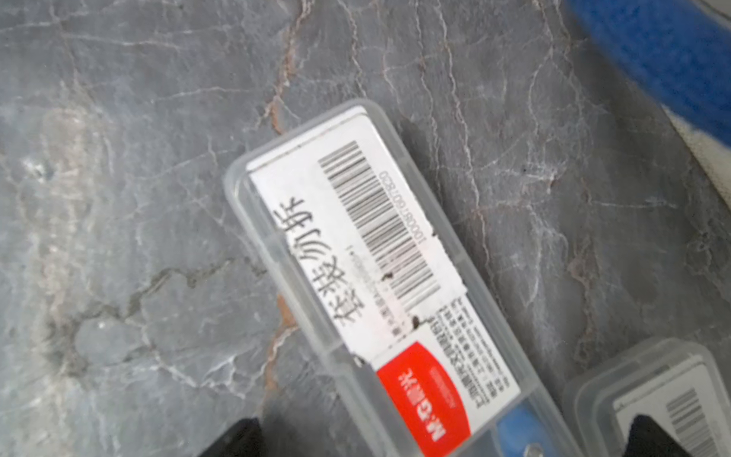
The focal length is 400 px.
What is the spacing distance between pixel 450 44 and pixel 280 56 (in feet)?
0.162

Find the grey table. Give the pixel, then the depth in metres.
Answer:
(44, 58), 0.113 metres

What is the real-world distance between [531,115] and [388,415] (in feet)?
0.290

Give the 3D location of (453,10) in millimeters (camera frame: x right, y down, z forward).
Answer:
(27, -63, 119)

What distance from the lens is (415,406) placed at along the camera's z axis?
89 mm

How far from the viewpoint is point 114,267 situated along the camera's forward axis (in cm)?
10.7

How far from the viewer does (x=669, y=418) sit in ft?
0.294

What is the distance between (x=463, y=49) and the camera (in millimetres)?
118

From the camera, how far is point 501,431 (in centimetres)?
8.9

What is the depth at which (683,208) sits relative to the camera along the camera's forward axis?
0.114 m

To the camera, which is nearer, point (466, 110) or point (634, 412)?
point (634, 412)

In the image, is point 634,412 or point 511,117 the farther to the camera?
point 511,117

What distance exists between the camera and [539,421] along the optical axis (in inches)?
3.56

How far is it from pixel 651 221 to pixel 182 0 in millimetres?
149

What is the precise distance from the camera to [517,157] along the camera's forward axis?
0.114 m

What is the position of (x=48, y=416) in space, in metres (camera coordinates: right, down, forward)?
(-0.068, 0.038, 0.103)

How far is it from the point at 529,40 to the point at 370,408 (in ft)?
0.359
